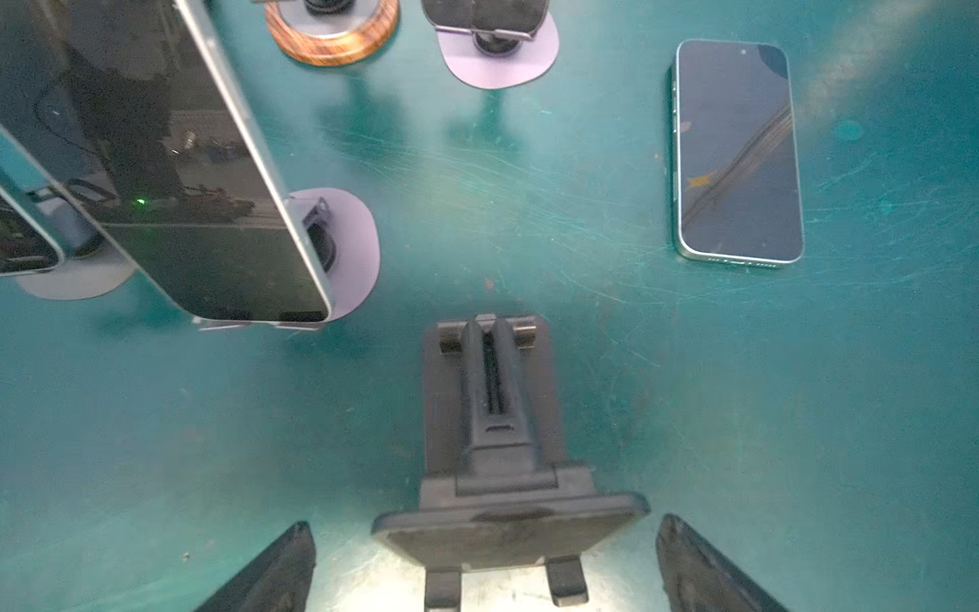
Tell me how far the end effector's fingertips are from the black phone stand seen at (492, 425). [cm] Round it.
3 centimeters, roughly.
